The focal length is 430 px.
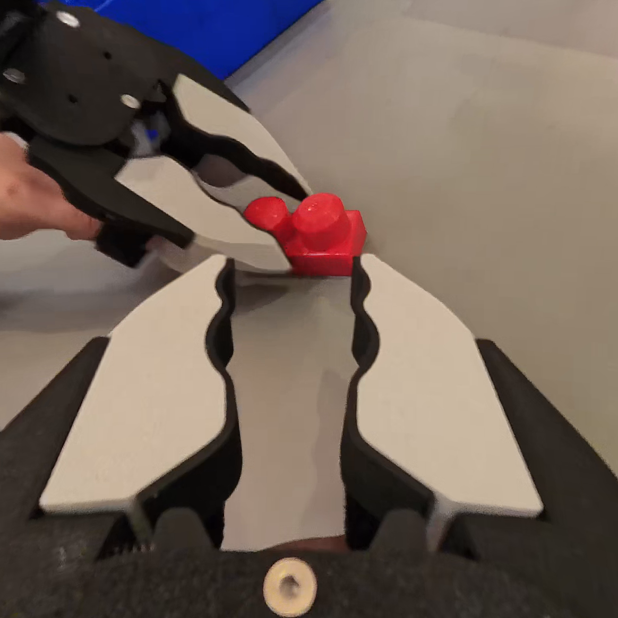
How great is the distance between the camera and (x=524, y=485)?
67mm

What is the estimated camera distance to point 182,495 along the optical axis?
0.221ft

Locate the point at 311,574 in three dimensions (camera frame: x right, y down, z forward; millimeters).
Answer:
(0, 31, 52)

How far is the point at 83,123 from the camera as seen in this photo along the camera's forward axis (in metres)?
0.168

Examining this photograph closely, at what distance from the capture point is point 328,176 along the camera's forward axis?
0.920 ft

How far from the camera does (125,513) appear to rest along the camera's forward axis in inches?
2.42

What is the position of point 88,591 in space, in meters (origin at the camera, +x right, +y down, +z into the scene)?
(-0.025, 0.032, 0.049)

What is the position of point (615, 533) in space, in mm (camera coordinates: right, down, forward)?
(42, 30, 61)

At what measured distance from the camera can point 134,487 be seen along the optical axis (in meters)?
0.064

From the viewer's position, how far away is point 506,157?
0.241 metres

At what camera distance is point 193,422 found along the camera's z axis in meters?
0.074

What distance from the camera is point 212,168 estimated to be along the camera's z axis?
24.7 centimetres
